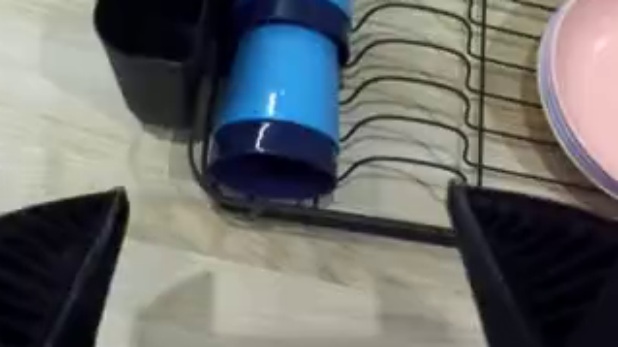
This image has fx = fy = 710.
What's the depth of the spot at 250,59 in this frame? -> about 0.400 meters
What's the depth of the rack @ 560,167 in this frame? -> about 0.511 meters
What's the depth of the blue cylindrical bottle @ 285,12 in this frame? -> about 0.400 meters
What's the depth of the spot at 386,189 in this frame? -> about 0.481 meters
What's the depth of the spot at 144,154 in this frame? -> about 0.454 meters
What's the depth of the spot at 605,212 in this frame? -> about 0.509 meters
